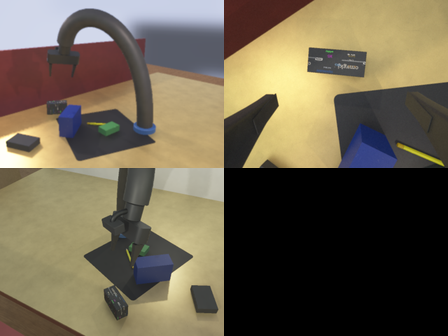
Which one is closer to the lens, the pencil near (419, 154) or the box near (336, 62), in this image?
The box
Find the depth of the block near (364, 163).
Approximately 20 cm
Guess how far the point at (316, 10) is from the lens.
Approximately 28 cm
The point at (275, 145) and the point at (424, 41): which one is nearer to the camera?
The point at (424, 41)
The point at (306, 122) farther than the point at (331, 58) by?
Approximately 7 cm
How far does the camera sit from the point at (309, 16)?
Approximately 28 cm
Tell me the distance from the camera to the point at (231, 64).
Approximately 31 cm
